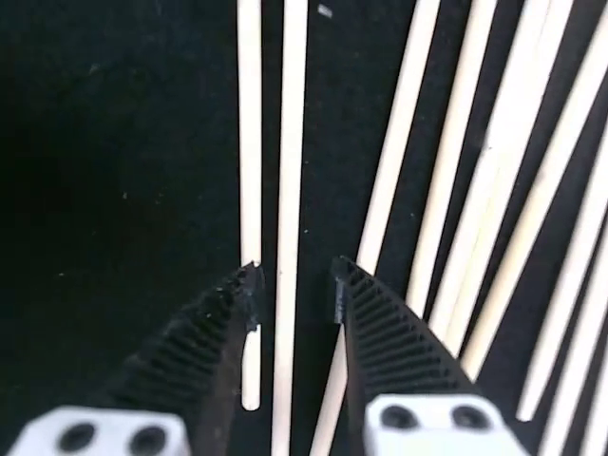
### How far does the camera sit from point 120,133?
around 4.7 inches

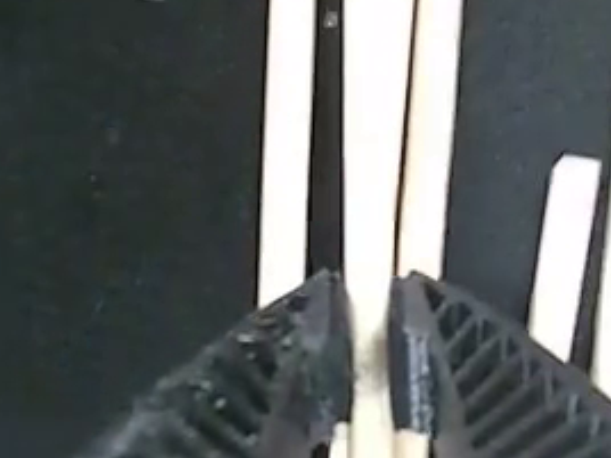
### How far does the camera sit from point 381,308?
around 5.4 inches

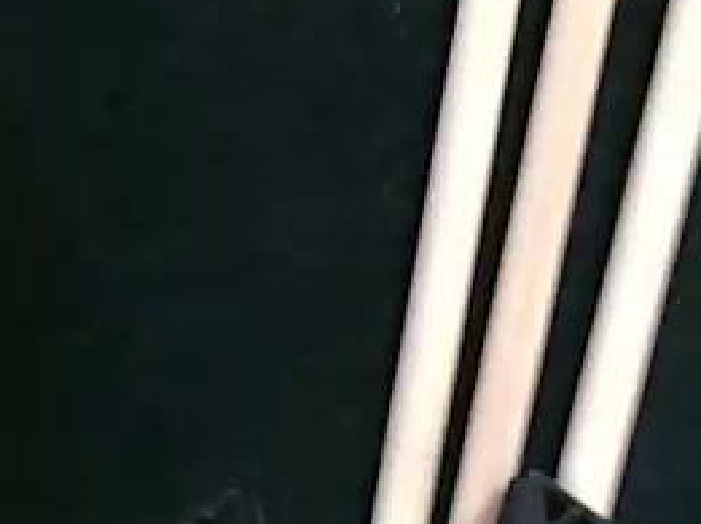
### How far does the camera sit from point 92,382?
around 4.9 inches

